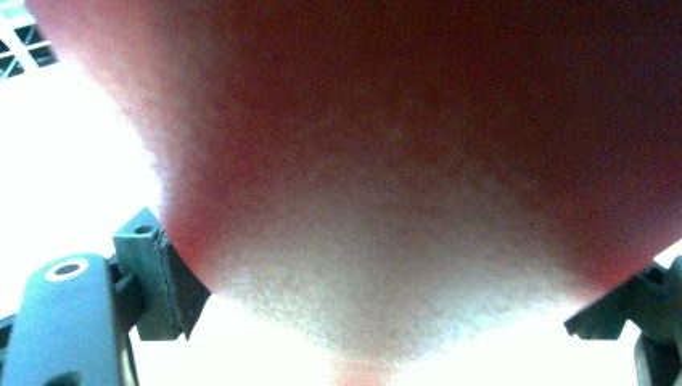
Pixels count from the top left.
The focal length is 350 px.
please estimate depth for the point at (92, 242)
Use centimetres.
About 22.9 cm
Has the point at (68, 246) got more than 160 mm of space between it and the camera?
Yes
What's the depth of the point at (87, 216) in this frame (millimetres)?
About 245 mm
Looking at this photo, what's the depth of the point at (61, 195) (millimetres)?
About 258 mm
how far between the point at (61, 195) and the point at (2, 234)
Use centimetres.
About 4.1 cm
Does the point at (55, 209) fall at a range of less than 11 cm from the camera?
No
